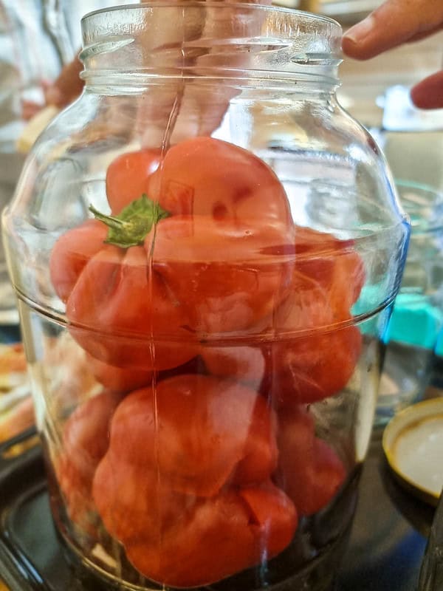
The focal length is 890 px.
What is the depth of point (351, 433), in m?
0.381
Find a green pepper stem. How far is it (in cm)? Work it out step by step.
Location: (131, 221)
Opposite edges: (108, 231), (164, 210)
Apparent span = sqrt((164 - 108)^2 + (231 - 210)^2) = 60 px
Real span ≈ 2.2 cm
Distance = focal length * real span / apparent span = 890 * 2.2 / 60 = 32.6 cm
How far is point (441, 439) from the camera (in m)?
0.427
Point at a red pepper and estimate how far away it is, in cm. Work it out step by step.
Location: (174, 262)
Opposite edges: (72, 333), (280, 189)
Apparent span = sqrt((280 - 72)^2 + (333 - 189)^2) = 253 px
Real span ≈ 9.0 cm
Distance = focal length * real span / apparent span = 890 * 9.0 / 253 = 31.7 cm
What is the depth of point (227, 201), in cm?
31.8
